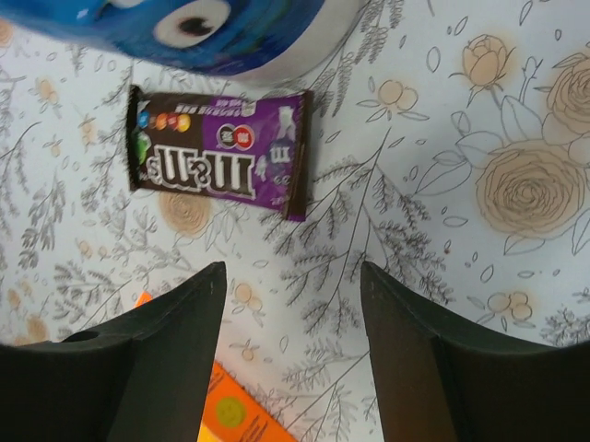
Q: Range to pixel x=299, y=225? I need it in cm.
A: roughly 19.5 cm
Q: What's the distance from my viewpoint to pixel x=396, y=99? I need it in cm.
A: roughly 16.2 cm
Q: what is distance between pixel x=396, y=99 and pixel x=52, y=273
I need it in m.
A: roughly 0.298 m
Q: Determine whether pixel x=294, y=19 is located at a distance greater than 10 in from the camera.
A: no
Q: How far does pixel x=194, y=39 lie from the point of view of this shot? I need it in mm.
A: roughly 106 mm
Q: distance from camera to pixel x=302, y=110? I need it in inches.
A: roughly 6.5 in
